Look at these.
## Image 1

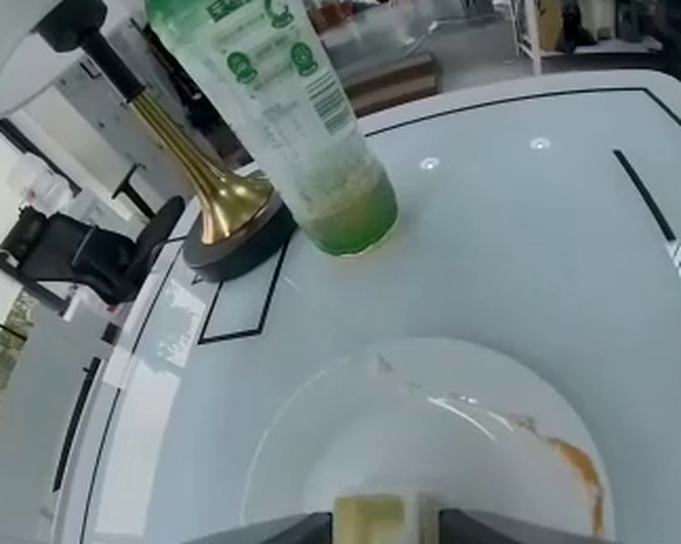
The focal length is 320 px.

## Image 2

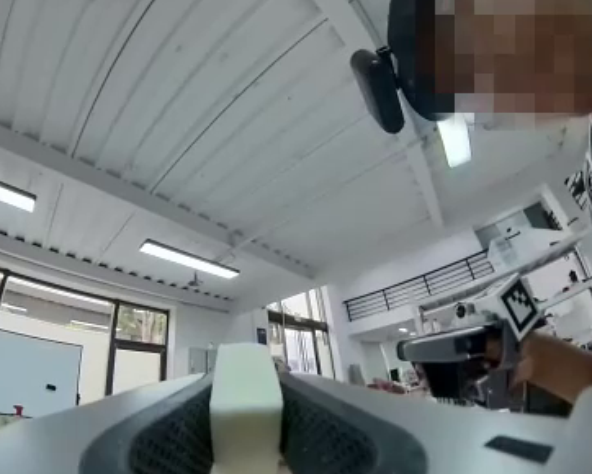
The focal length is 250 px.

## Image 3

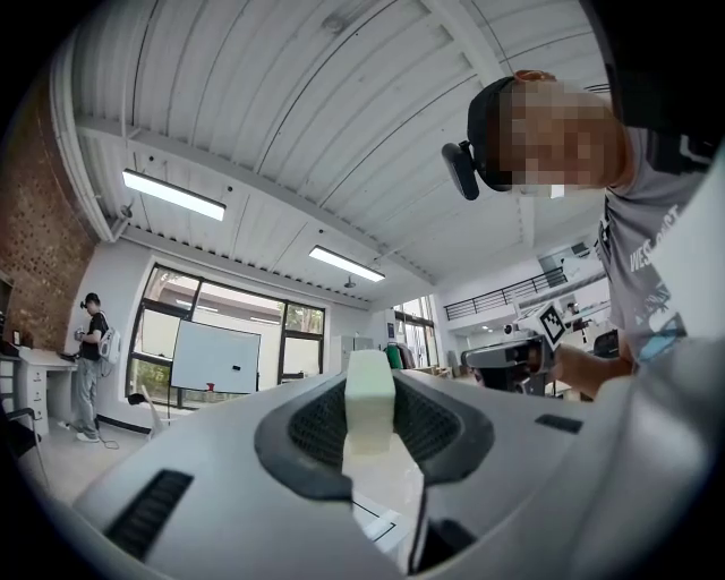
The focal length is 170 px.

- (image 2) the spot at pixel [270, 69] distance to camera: 138cm
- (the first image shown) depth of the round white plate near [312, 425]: 14cm
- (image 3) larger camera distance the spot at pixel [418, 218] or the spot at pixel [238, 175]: the spot at pixel [418, 218]
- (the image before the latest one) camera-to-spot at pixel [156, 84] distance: 124cm
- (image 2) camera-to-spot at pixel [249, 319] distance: 521cm
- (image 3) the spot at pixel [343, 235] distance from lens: 195cm
